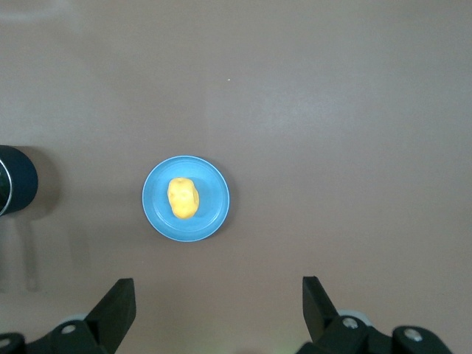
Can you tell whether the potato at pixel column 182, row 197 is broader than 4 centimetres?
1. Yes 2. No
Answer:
1. Yes
